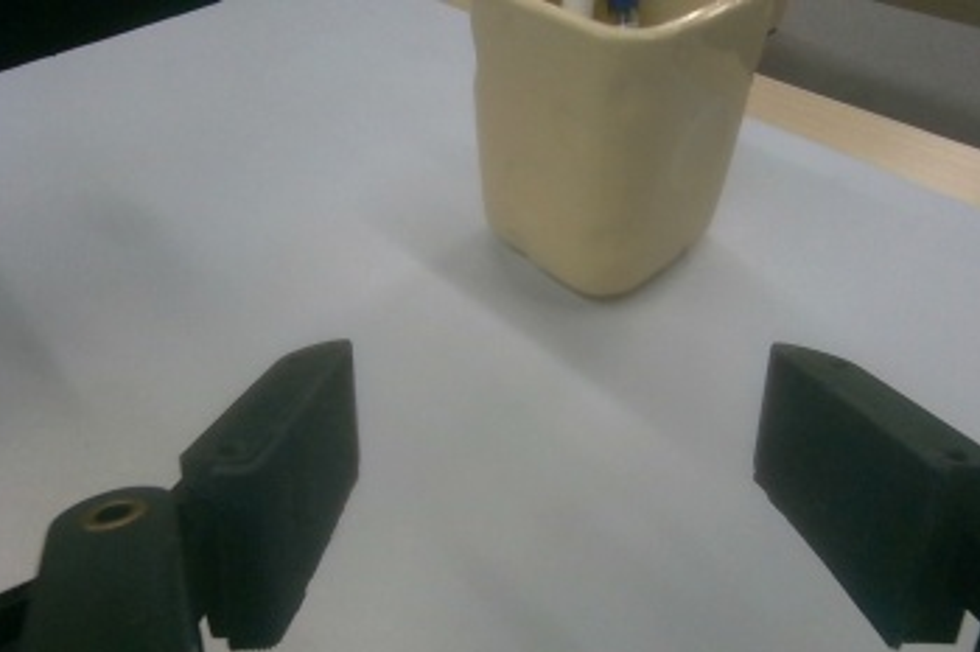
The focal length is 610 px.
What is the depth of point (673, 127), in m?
0.198
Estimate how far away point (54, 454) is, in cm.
21.3
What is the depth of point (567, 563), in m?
0.186
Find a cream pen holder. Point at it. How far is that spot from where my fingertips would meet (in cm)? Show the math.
Where the fingertips would meet: pixel (551, 371), depth ~ 11.2 cm
Cream pen holder: pixel (609, 102), depth ~ 18.5 cm
Forward = object depth - fingertip depth = 18.5 - 11.2 = 7.3 cm
Right of the fingertips ~ 2.3 cm
Down from the fingertips ~ -7.8 cm
Straight-line distance = sqrt(forward**2 + right**2 + down**2) = sqrt(7.3**2 + 2.3**2 + (-7.8)**2) = 10.9 cm
